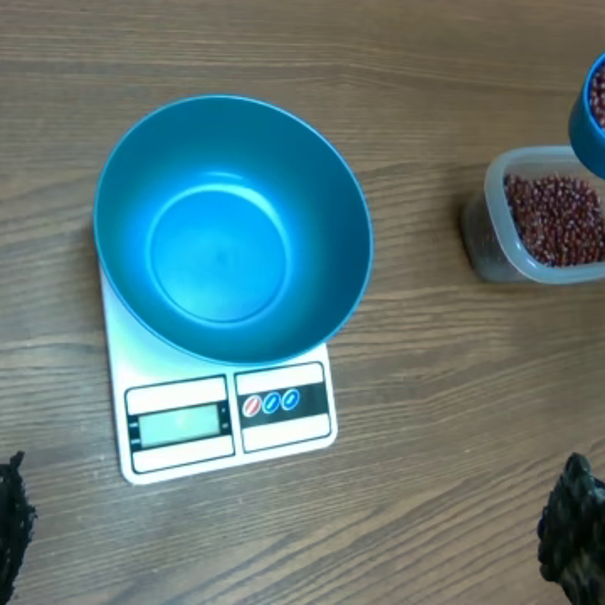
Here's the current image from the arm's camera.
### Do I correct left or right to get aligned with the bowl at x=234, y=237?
left

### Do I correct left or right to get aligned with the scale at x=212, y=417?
left

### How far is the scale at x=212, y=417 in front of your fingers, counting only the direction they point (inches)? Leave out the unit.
8.9

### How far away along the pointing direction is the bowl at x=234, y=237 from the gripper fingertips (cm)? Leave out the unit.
29.2

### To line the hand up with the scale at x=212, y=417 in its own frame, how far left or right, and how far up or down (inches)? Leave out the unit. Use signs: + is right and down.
-2.2, 6.2

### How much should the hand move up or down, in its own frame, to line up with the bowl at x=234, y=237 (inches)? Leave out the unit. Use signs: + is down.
2.2

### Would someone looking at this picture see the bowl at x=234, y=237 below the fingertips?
no

